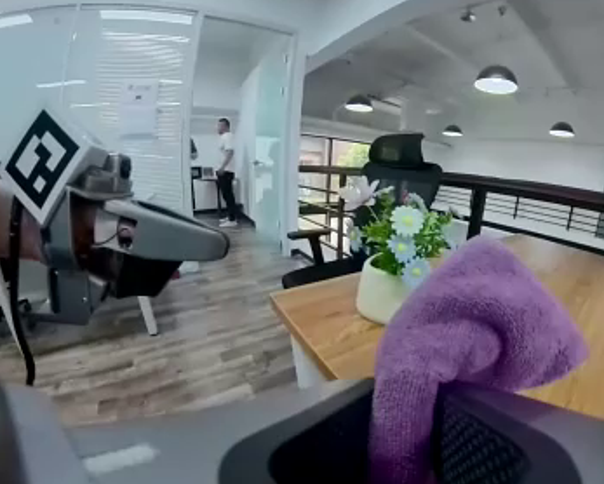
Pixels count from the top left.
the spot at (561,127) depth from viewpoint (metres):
3.1
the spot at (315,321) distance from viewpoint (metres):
0.4
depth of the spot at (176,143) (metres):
2.4
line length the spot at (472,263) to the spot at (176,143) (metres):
2.8
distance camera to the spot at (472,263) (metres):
0.1
